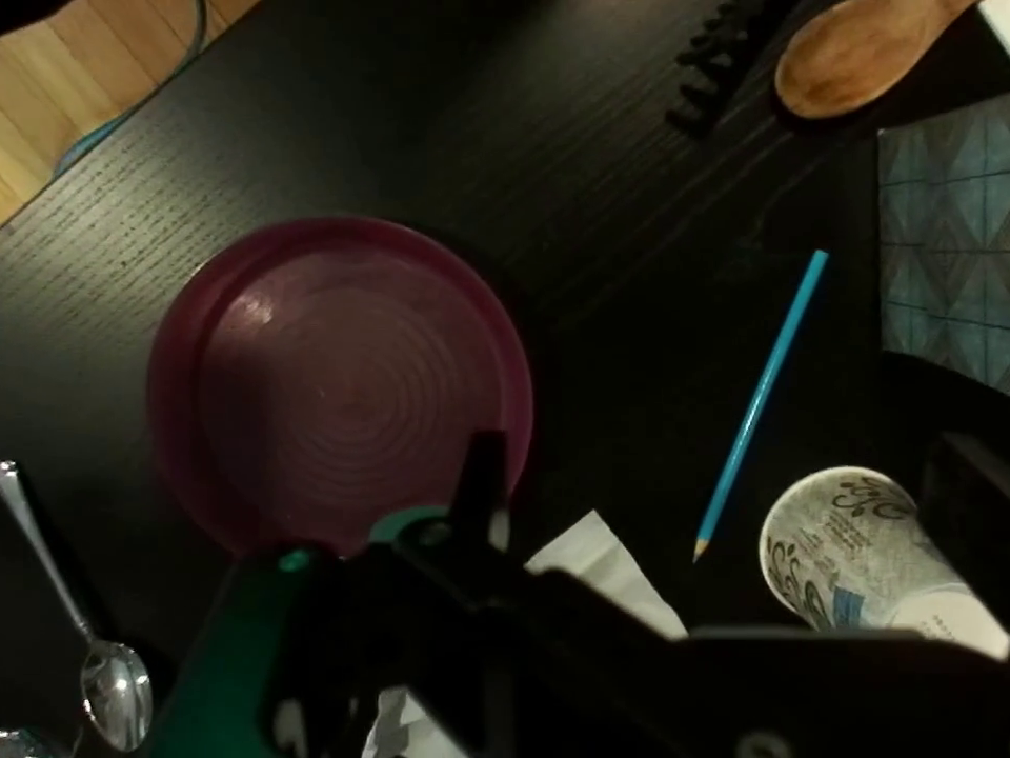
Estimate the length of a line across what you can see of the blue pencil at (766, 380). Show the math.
Physical size: about 17.3 cm
Edges: (693, 558), (821, 250)
Size in the image = sqrt((821 - 693)^2 + (558 - 250)^2) = 334 px
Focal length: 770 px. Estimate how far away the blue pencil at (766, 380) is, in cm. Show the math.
Distance from the camera = focal length * physical size / size in the image = 770 * 17.3 / 334 = 39.9 cm
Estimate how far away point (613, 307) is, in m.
0.39
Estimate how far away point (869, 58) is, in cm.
36.8
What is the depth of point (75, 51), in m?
1.10
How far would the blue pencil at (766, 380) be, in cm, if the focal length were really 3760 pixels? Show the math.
Distance from the camera = focal length * physical size / size in the image = 3760 * 17.3 / 334 = 194.8 cm
